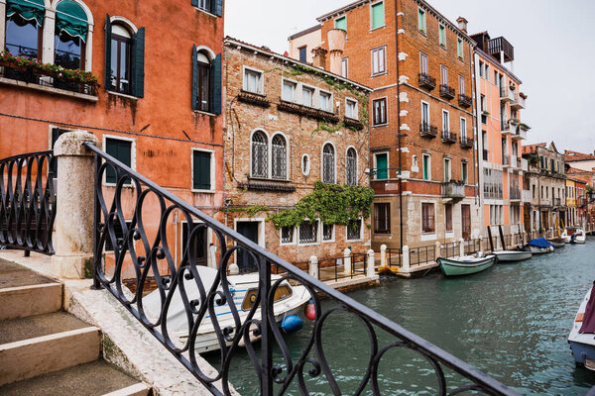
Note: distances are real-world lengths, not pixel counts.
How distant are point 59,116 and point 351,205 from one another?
12060 mm

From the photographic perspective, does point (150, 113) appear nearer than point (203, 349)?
No

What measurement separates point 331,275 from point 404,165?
9340 mm

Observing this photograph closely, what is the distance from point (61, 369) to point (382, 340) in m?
8.44

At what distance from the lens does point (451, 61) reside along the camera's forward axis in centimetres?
2591

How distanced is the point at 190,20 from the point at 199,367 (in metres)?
13.0

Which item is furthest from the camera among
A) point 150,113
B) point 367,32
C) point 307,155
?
point 367,32

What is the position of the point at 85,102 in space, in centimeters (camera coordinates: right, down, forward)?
(-578, -261, 1036)

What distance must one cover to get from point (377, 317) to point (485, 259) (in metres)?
20.9

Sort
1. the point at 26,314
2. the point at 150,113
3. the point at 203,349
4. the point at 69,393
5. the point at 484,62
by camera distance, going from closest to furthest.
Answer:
the point at 69,393, the point at 26,314, the point at 203,349, the point at 150,113, the point at 484,62

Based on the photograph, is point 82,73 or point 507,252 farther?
point 507,252

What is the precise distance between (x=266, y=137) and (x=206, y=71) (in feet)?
10.4

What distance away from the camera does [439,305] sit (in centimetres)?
1289

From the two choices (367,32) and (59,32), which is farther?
(367,32)

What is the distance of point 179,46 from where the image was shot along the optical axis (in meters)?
12.4

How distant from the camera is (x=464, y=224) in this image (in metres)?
26.0

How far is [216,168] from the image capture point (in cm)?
1310

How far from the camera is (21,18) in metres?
9.42

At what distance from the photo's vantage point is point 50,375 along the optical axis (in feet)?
6.79

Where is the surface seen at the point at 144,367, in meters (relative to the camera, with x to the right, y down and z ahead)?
(-0.80, 0.89, 1.99)

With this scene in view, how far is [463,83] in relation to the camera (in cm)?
2716

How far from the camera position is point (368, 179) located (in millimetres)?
18984

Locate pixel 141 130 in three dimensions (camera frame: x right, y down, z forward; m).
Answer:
(-4.70, -2.04, 11.41)
